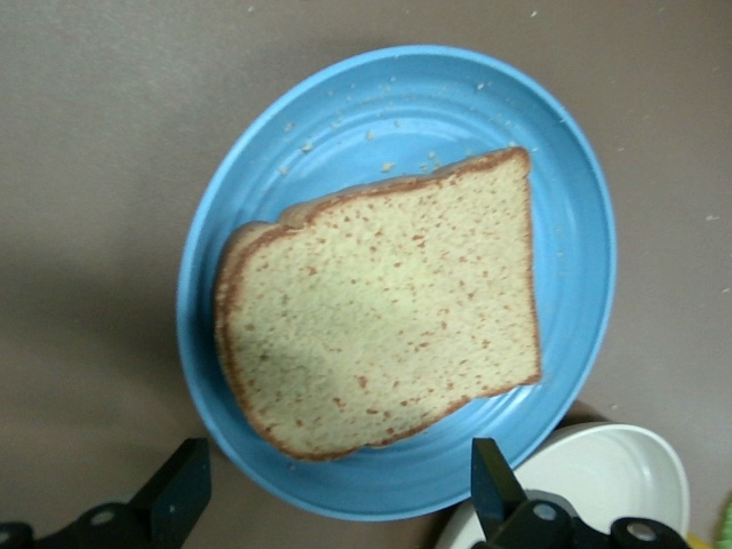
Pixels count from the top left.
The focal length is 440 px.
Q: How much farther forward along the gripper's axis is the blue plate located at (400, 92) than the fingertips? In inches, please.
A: 0.9 in.
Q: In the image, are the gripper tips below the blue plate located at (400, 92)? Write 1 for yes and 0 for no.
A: 1.
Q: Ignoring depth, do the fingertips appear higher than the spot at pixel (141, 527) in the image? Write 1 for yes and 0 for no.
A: 1.
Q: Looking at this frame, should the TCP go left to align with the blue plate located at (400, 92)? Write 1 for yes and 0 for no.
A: 0
